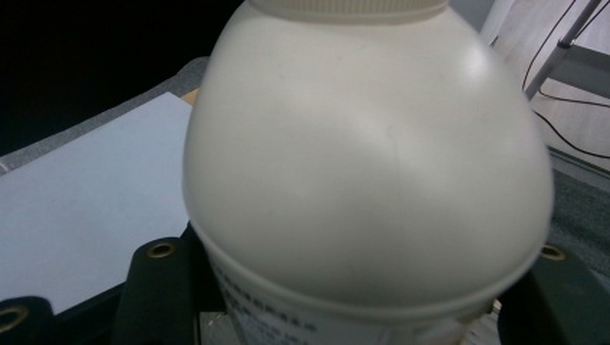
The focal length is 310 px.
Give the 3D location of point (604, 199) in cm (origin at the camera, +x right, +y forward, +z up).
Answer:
(111.5, 115.4, -10.0)

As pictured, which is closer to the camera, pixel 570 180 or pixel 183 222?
pixel 183 222

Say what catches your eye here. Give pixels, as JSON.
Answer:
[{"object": "cream bottle", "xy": [360, 178]}]

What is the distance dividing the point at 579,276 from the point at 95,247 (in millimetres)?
337

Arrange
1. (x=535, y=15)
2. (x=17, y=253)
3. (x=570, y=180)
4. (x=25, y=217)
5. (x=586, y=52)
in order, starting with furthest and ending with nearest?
(x=535, y=15)
(x=570, y=180)
(x=586, y=52)
(x=25, y=217)
(x=17, y=253)

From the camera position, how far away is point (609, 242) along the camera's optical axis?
1041 millimetres

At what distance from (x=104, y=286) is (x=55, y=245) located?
7.1 centimetres

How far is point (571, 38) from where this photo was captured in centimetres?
108.9

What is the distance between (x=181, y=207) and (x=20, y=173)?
0.618ft

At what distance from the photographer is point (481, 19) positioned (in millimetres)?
1234

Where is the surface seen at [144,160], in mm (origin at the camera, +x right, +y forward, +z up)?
(-183, 357, 14)

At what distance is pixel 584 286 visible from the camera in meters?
0.061

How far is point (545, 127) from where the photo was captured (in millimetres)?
1411

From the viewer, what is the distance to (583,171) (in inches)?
48.71

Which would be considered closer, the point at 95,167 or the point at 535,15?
the point at 95,167

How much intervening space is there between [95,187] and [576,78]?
1.515 m

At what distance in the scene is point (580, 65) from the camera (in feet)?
3.672

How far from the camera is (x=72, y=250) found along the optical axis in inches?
11.15
